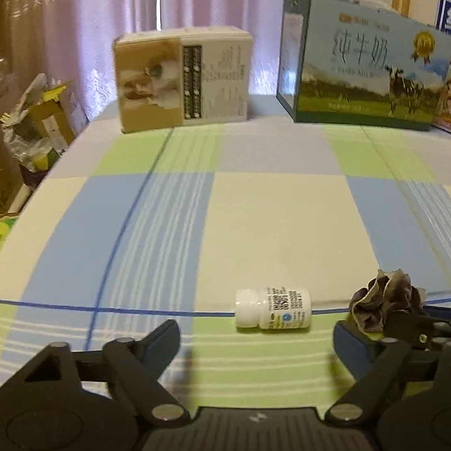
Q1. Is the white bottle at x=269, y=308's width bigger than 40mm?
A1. nope

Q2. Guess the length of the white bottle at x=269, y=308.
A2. 46mm

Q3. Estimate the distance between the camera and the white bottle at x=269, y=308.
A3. 183mm

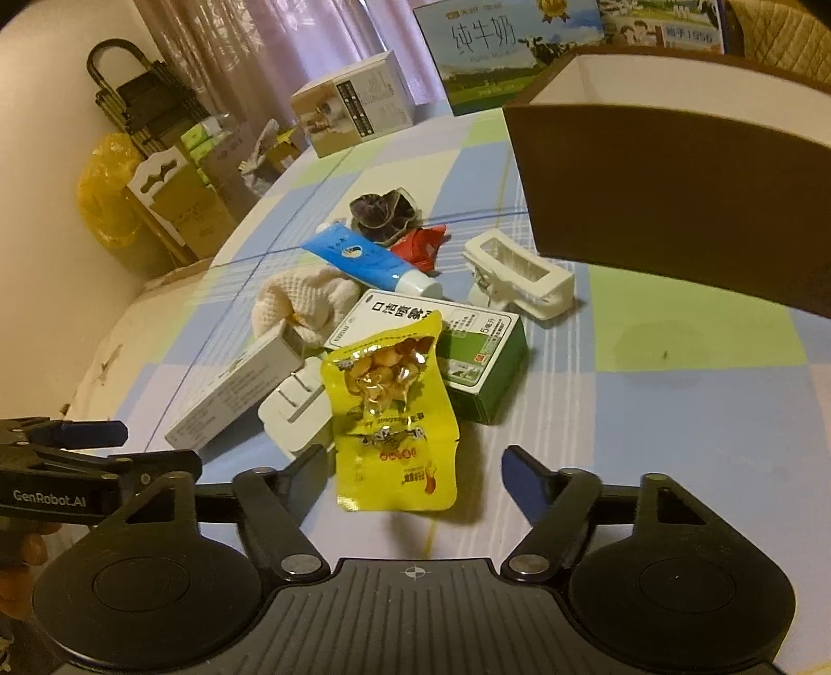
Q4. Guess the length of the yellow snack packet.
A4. 101mm

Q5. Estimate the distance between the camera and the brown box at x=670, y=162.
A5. 160mm

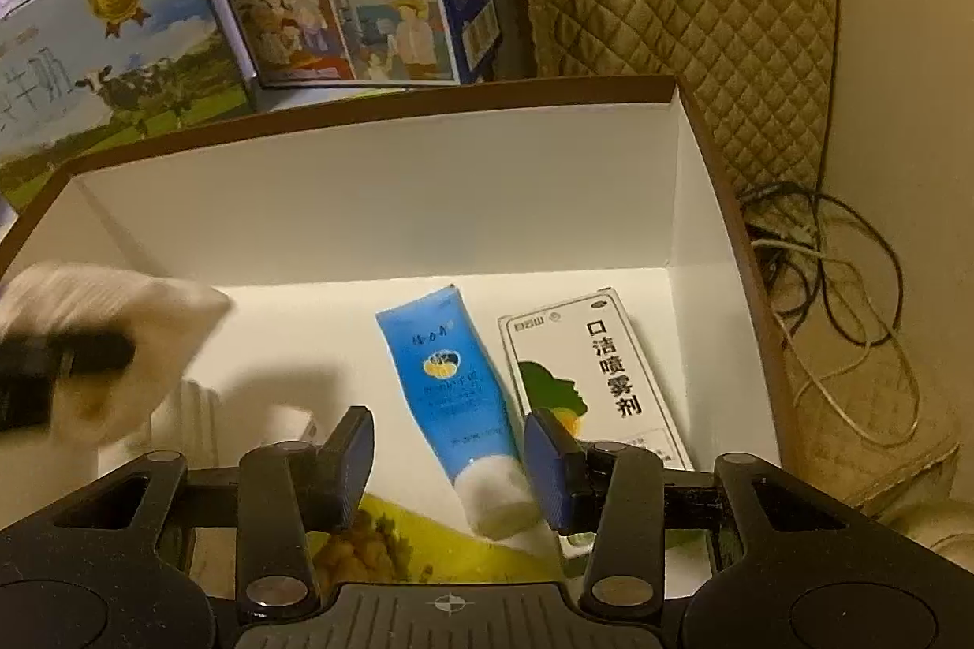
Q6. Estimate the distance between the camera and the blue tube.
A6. 269mm

